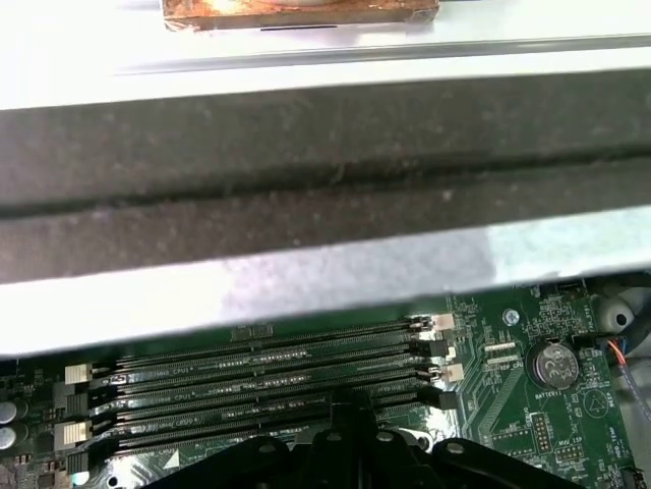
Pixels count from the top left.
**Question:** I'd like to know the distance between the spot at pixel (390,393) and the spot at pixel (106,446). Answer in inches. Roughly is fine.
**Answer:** 5 in

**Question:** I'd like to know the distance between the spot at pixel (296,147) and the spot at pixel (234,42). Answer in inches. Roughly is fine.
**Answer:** 9 in

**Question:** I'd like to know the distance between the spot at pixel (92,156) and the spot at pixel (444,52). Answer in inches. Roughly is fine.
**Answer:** 10 in

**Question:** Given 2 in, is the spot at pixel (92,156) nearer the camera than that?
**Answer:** yes

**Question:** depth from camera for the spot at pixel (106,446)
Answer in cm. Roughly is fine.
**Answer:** I'd estimate 15 cm.

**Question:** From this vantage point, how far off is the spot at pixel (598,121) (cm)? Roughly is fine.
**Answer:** The depth is 4 cm.

